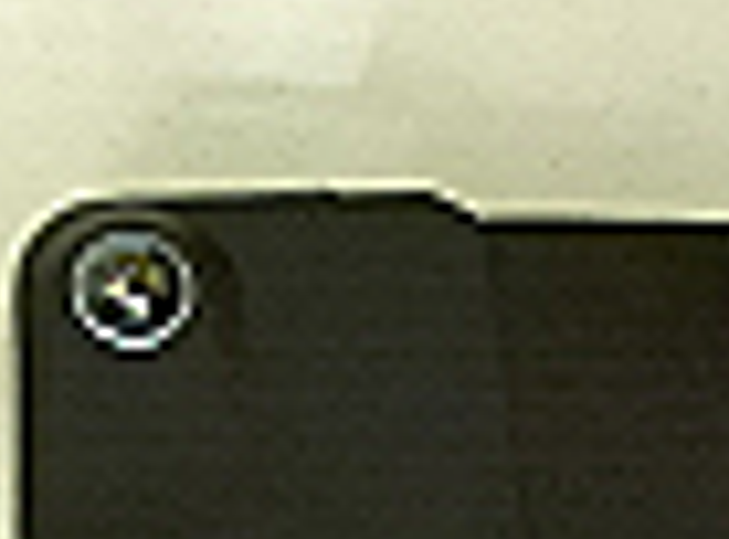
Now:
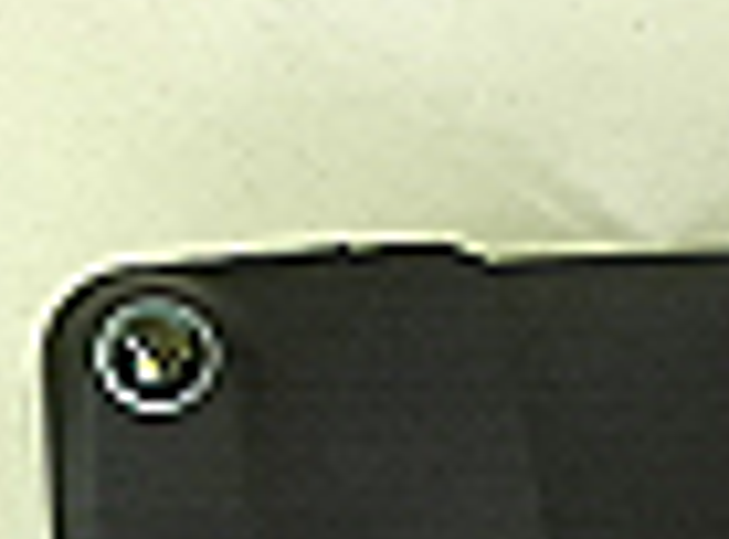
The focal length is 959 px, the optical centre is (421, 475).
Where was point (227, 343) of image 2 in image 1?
[204, 283]
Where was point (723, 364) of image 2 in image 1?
[707, 334]
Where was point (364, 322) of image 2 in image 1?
[347, 270]
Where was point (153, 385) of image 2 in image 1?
[130, 322]
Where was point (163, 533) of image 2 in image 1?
[133, 472]
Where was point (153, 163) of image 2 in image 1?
[144, 102]
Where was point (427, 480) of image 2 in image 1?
[402, 433]
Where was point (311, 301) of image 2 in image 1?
[294, 245]
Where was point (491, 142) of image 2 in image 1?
[489, 100]
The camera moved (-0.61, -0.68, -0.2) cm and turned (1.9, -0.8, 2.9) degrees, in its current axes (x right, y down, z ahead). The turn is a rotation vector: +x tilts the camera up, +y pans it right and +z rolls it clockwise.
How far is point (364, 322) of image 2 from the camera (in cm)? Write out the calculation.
Match in image 1: (347, 270)
Lens distortion: small
Corrected for the turn = (347, 270) rotated by (-1.9, 0.8, -2.9) degrees = (351, 307)
Shift in y = 307 - 322 = -15 px
Pixels from centre = 307 - 475 = -168 px
Depth = (focal length * move down - pixels from centre * move ahead) / shift = (959 * (-0.68) - (-168) * (-0.2)) / (-15) = (-652.12 - 33.6) / (-15) = -685.72 / (-15) = 45.7 cm
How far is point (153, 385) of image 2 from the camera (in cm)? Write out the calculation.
Match in image 1: (130, 322)
Lens distortion: small
Corrected for the turn = (130, 322) rotated by (-1.9, 0.8, -2.9) degrees = (139, 369)
Shift in y = 369 - 385 = -16 px
Pixels from centre = 369 - 475 = -106 px
Depth = (focal length * move down - pixels from centre * move ahead) / shift = (959 * (-0.68) - (-106) * (-0.2)) / (-16) = (-652.12 - 21.2) / (-16) = -673.32 / (-16) = 42.1 cm
